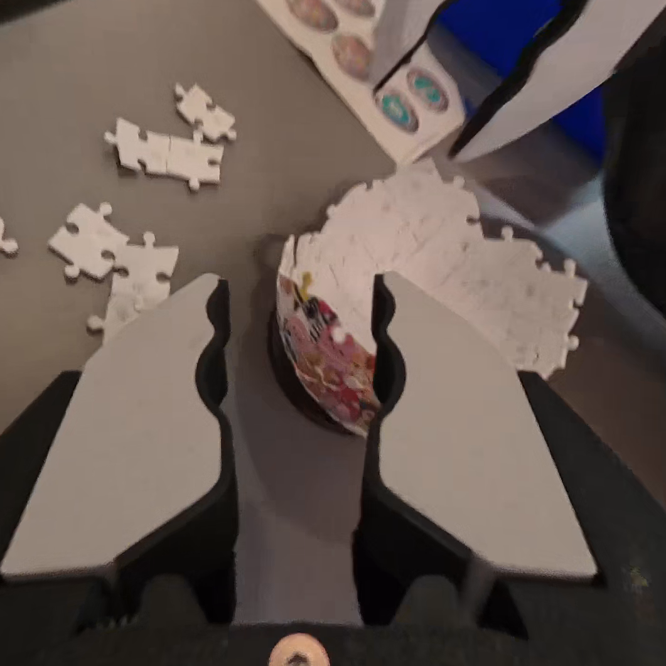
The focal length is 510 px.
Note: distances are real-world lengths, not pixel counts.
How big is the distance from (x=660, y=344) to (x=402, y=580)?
1.618 feet

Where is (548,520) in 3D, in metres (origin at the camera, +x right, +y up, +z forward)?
(0.028, -0.024, 0.070)

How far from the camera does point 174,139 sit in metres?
0.267

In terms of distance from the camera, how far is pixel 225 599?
0.202 metres

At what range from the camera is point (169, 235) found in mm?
248

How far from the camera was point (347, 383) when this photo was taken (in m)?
0.187

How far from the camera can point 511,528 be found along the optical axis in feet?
0.224

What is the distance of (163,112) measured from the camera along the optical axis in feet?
0.897

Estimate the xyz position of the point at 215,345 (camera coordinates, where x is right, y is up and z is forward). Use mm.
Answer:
(-24, -2, 100)

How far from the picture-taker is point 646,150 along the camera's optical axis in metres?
0.327

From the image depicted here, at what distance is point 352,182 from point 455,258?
116mm

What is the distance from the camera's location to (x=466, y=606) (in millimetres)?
67

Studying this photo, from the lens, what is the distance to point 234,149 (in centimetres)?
29.2

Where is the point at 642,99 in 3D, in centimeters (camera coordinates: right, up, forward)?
(18.5, 14.2, 31.1)
